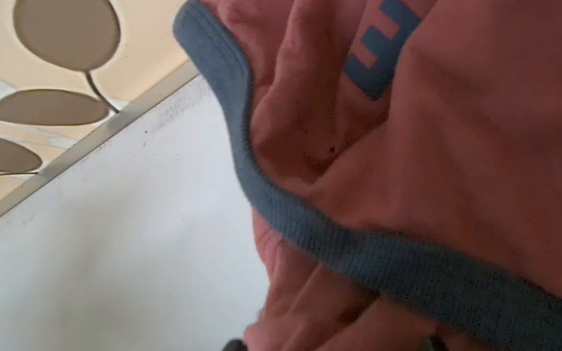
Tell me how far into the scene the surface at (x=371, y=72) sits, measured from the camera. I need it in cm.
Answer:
11.0
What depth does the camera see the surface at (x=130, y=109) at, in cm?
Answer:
40.0
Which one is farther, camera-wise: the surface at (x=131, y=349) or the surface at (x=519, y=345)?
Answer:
surface at (x=131, y=349)
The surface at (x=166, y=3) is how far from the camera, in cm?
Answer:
32.9
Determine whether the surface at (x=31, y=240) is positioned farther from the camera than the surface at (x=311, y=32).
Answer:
Yes.
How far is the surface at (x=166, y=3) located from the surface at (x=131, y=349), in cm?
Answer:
25.7
